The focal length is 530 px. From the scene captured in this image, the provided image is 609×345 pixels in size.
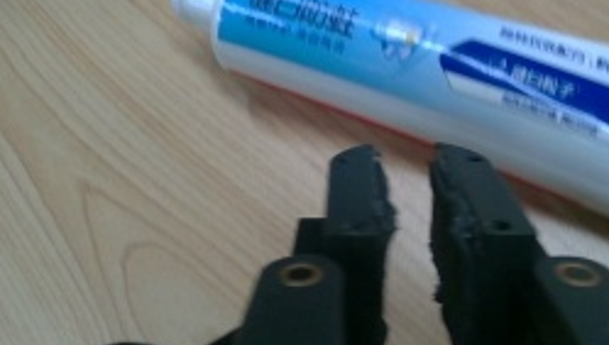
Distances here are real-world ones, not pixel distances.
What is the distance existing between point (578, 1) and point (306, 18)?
0.09 meters

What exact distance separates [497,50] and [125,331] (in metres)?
0.13

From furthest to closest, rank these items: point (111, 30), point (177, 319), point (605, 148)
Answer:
point (111, 30) > point (177, 319) > point (605, 148)

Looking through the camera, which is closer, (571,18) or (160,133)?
(571,18)

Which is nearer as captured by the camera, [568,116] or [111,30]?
[568,116]

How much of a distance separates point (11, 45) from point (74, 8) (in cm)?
2.8

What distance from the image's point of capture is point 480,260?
0.07 m

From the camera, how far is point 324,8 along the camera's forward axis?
14.2cm

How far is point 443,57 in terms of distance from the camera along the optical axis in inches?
5.17

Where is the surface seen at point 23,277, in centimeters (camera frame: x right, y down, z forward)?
(-8.6, 3.3, 17.5)

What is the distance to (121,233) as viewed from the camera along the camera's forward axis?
172 millimetres

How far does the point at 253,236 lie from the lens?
0.526 feet

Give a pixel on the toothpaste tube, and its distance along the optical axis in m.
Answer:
(527, 99), 0.124 m

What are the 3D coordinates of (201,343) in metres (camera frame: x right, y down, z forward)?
(-0.028, 0.047, 0.151)

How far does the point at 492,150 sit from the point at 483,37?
1.13 inches

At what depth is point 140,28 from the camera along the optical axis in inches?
8.12

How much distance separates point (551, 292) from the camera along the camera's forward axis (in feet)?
0.21

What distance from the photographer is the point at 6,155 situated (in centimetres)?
19.7
